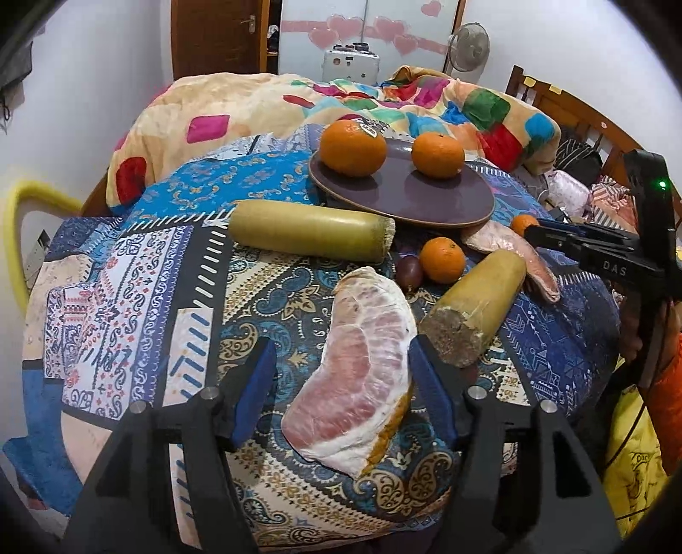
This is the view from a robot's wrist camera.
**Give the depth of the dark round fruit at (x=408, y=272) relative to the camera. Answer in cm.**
17.0 cm.

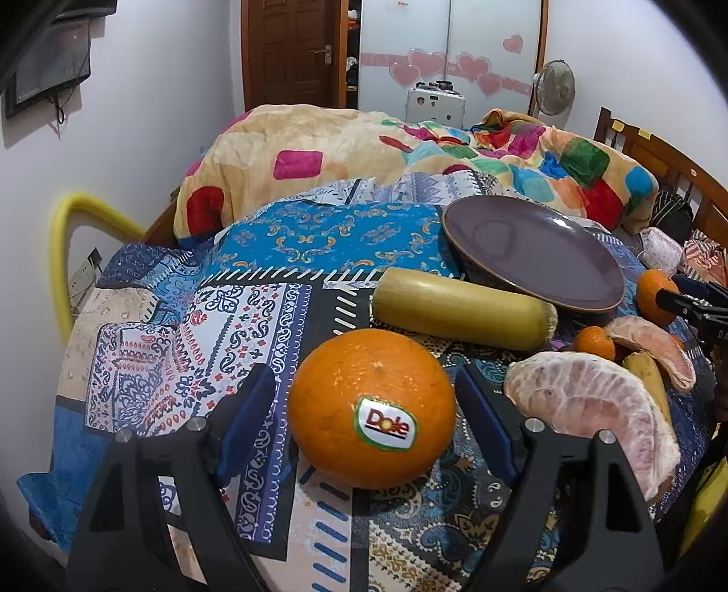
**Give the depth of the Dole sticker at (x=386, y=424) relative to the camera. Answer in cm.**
7.9 cm.

